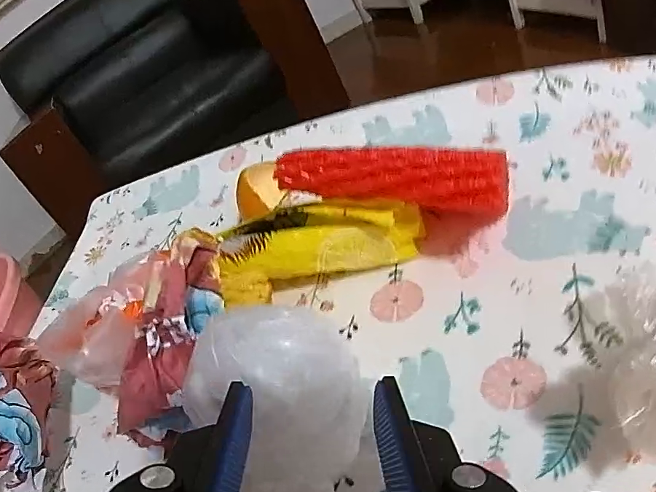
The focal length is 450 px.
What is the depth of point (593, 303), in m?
0.140
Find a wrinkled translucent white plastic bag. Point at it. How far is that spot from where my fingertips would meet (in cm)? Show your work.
Where the fingertips would meet: at (315, 402), depth ≈ 12.9 cm
Wrinkled translucent white plastic bag: at (311, 400), depth ≈ 12.7 cm
Forward = object depth - fingertip depth = 12.7 - 12.9 = -0.2 cm
Right of the fingertips ≈ -0.1 cm
Down from the fingertips ≈ -0.1 cm
Straight-line distance = √(forward² + right² + down²) = √((-0.2)² + (-0.1)² + (-0.1)²) = 0.2 cm
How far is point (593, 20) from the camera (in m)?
1.174
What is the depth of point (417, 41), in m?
1.569
